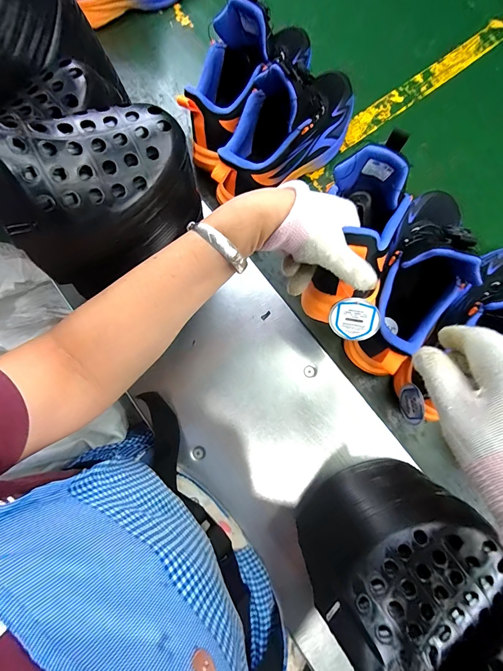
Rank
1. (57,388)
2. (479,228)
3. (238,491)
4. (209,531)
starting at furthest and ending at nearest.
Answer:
1. (479,228)
2. (238,491)
3. (209,531)
4. (57,388)

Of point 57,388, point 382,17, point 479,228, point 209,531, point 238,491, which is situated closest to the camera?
point 57,388

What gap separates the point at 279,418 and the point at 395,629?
219 mm

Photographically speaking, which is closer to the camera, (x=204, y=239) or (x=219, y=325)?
(x=204, y=239)

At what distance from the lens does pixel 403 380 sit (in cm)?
40.0

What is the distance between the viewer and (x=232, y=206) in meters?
0.246

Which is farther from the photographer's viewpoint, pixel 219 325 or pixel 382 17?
pixel 382 17

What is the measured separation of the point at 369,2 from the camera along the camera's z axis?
1.842 feet

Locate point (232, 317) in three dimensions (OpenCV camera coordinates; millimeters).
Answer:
(-25, -24, 434)

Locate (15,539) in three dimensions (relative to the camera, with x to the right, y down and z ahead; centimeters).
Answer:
(-12.6, 10.9, 17.3)

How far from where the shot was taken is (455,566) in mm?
239

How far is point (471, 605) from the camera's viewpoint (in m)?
0.237

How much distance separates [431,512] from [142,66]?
29.38 inches

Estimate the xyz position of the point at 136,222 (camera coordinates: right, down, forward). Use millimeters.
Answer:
(-96, -95, 271)

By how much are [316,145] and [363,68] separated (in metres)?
0.222

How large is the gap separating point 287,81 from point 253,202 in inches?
8.25

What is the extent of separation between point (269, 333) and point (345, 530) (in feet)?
0.771

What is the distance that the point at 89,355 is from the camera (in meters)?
0.255

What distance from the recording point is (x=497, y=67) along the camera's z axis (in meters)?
0.531

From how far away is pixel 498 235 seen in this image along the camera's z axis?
463 millimetres

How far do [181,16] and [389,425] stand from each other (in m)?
0.751

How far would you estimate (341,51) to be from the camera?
0.555 metres

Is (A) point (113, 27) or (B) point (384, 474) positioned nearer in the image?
(B) point (384, 474)
